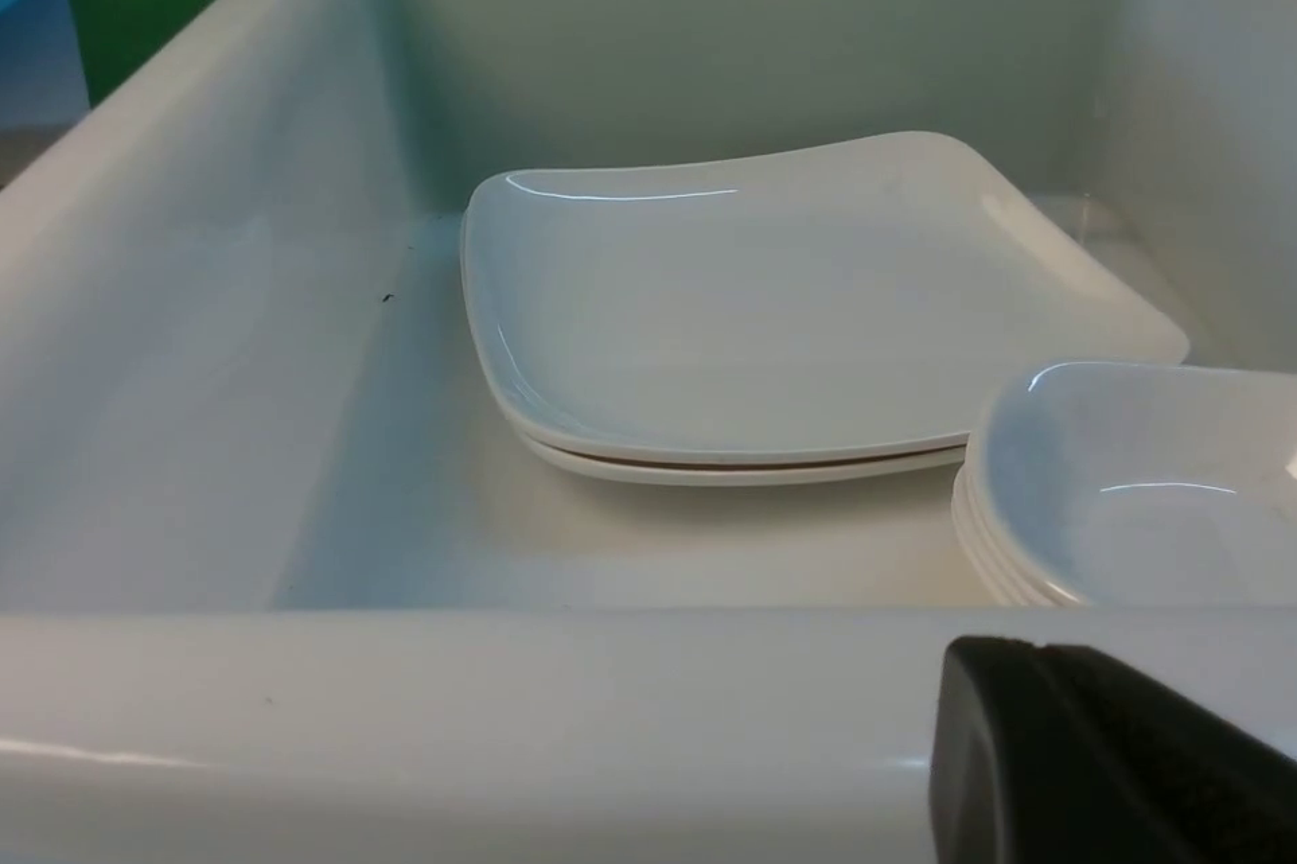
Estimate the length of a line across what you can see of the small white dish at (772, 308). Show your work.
Actual size ≈ 23.8 cm
Opposite edges: (474, 337), (1107, 272)
Apparent size = √((1107 - 474)² + (337 - 272)²) = 636 px
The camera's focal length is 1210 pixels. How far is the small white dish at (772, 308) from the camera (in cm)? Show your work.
Distance = focal length · actual size / apparent size = 1210 · 23.8 / 636 = 45.3 cm
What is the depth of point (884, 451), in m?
0.382
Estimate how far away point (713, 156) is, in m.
0.602
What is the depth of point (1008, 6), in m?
0.559
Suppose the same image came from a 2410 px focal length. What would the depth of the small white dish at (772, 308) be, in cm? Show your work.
Distance = focal length · actual size / apparent size = 2410 · 23.8 / 636 = 90.2 cm
